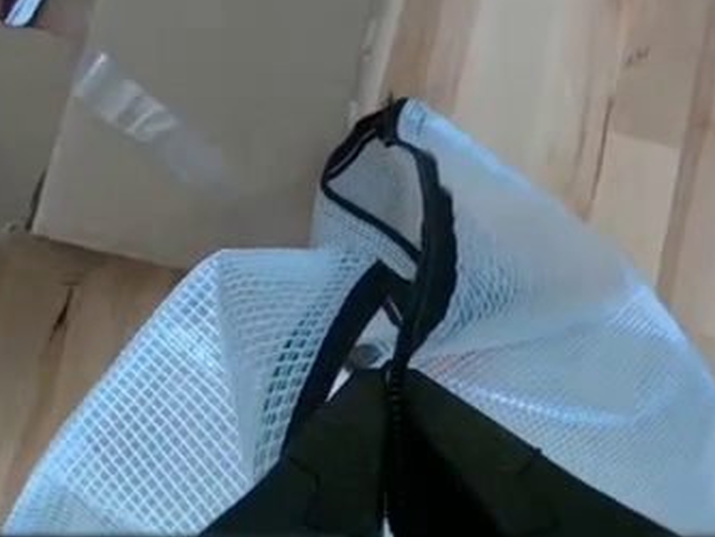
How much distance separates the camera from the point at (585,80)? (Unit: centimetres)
About 41.3 centimetres
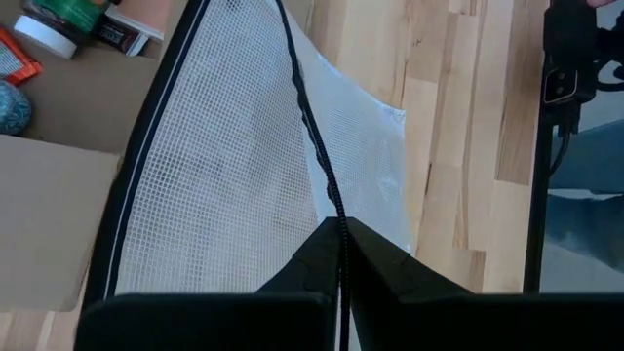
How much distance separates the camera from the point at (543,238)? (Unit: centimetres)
About 39.4 centimetres
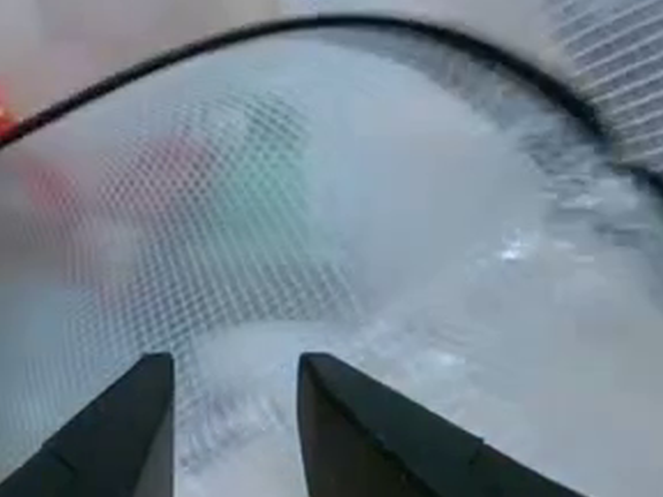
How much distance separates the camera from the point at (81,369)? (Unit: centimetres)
About 27.1 centimetres
